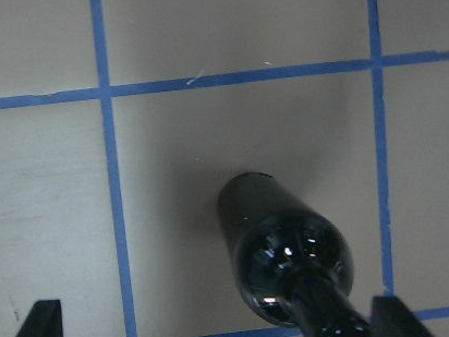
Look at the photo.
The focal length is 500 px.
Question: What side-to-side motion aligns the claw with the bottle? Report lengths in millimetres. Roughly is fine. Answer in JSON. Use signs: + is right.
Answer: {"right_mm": 54}

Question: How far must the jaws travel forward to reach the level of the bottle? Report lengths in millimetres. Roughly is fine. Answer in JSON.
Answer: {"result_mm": 124}

